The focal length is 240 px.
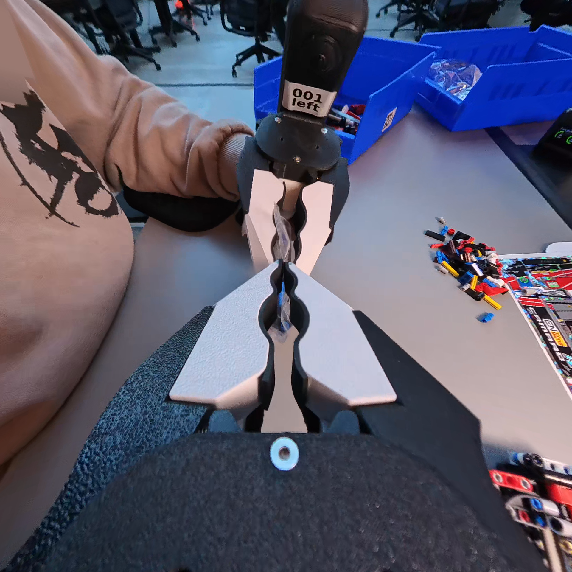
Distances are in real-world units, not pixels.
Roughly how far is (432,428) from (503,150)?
584 millimetres

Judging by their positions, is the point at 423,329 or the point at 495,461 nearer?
the point at 495,461

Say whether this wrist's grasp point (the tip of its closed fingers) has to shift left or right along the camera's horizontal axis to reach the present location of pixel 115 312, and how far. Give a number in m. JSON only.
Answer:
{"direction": "left", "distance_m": 0.185}

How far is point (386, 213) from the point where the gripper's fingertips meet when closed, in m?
0.255

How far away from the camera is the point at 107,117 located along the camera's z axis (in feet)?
0.955

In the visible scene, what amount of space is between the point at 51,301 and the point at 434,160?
0.557 m

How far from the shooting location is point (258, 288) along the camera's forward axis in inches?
4.20

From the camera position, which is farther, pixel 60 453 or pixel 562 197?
pixel 562 197

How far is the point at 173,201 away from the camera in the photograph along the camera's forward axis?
335 mm

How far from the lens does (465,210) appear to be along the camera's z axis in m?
0.342

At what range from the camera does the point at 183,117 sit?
0.980 feet

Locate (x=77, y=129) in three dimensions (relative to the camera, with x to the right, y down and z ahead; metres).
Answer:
(-0.239, -0.180, 0.275)

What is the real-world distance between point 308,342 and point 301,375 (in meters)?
0.013

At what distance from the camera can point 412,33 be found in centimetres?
338.8

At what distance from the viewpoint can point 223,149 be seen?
288 mm

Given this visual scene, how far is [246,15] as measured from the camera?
7.455ft

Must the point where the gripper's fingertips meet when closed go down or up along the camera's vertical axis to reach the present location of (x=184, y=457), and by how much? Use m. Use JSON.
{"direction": "down", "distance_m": 0.049}

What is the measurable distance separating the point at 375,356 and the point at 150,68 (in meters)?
4.175

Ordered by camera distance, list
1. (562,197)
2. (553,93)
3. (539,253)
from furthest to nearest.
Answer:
(553,93) > (562,197) > (539,253)

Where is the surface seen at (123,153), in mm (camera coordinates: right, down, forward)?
(-210, -171, 310)

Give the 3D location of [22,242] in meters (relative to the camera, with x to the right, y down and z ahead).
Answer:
(-0.216, -0.035, 0.196)

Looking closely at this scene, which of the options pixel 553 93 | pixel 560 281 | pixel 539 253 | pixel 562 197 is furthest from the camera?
pixel 553 93

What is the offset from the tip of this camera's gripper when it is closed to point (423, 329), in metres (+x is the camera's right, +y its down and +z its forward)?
(0.139, 0.059, 0.090)

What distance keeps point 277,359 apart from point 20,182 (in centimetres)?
26.8

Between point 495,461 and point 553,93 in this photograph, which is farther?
point 553,93

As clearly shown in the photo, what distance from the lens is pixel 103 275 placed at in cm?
25.6

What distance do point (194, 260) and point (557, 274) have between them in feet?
1.392
